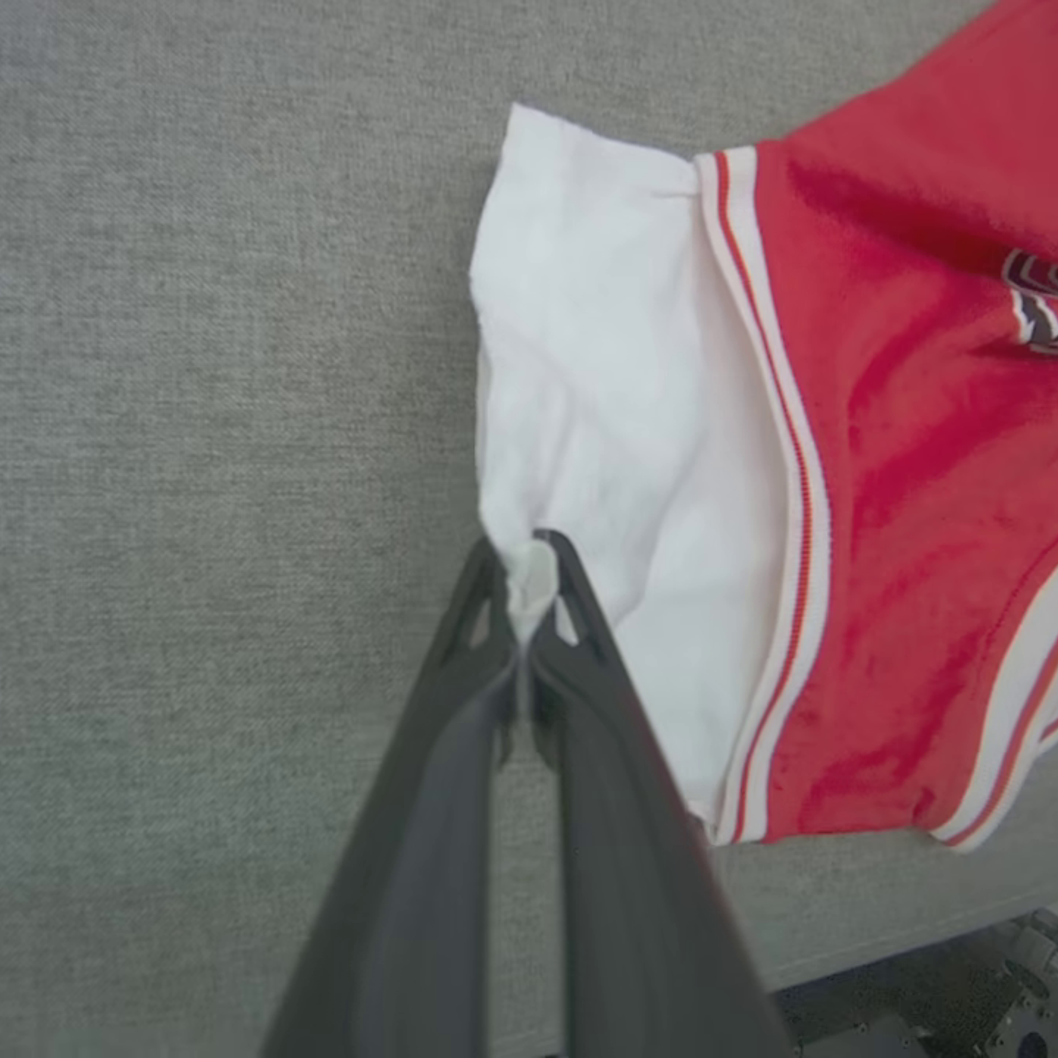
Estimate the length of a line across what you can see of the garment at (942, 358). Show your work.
Physical size ≈ 19.0 cm
Opposite edges: (882, 89), (1033, 758)
Apparent size = sqrt((1033 - 882)^2 + (758 - 89)^2) = 686 px
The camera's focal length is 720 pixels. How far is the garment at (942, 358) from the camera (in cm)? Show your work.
Distance from the camera = focal length * physical size / apparent size = 720 * 19.0 / 686 = 19.9 cm
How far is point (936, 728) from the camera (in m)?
0.189
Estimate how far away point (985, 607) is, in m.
0.196
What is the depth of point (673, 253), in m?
0.171
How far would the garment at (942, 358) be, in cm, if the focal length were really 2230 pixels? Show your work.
Distance from the camera = focal length * physical size / apparent size = 2230 * 19.0 / 686 = 61.8 cm
